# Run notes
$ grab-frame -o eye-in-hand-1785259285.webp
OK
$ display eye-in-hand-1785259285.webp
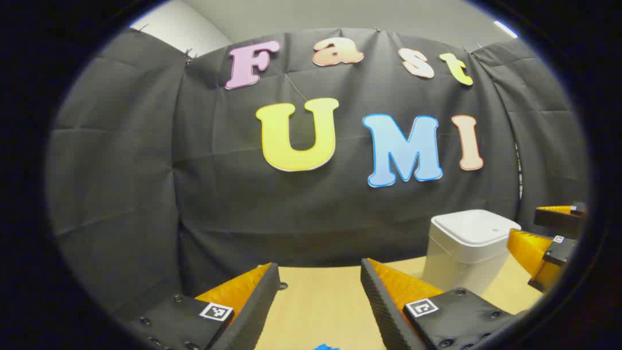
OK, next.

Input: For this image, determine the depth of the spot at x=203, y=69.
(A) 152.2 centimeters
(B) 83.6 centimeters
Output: (B)
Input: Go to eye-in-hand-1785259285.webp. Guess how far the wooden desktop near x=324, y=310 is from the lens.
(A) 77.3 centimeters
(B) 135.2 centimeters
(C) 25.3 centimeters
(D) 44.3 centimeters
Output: (D)
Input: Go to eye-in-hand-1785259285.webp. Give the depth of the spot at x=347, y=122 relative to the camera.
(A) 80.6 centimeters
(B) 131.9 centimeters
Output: (A)
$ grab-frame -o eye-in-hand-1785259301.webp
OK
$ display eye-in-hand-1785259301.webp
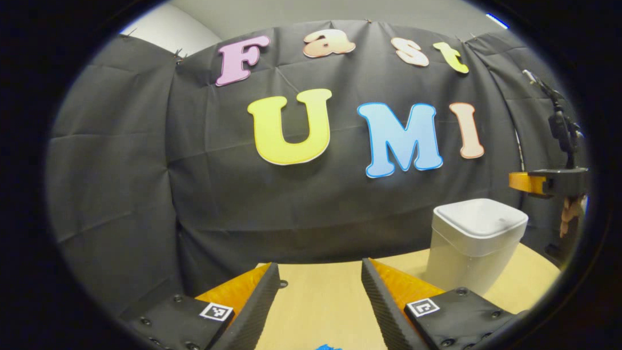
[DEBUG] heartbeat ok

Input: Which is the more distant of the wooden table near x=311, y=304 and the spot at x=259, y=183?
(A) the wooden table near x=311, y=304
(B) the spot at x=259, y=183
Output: (B)
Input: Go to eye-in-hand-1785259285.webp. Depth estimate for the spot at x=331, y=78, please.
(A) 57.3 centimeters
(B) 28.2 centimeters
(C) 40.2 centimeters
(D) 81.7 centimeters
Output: (D)
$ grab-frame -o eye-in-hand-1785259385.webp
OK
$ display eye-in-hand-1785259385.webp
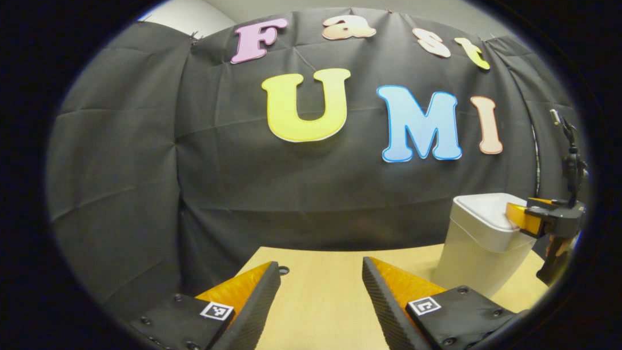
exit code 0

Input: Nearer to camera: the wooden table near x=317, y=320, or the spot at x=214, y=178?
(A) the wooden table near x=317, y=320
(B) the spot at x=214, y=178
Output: (A)
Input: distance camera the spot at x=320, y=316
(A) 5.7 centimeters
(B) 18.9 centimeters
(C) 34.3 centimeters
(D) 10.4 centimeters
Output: (C)
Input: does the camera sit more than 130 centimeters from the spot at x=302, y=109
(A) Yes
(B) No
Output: (B)
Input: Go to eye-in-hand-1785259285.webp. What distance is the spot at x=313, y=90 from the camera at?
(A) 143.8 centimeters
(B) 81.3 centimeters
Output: (B)
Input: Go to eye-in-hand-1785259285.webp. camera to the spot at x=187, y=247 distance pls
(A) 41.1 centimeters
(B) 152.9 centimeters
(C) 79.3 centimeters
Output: (C)
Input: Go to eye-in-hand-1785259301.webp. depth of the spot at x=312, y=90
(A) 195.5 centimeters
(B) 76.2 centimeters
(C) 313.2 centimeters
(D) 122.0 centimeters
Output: (B)
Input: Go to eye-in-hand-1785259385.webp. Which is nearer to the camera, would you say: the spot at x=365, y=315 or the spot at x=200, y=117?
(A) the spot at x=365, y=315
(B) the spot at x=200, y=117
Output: (A)
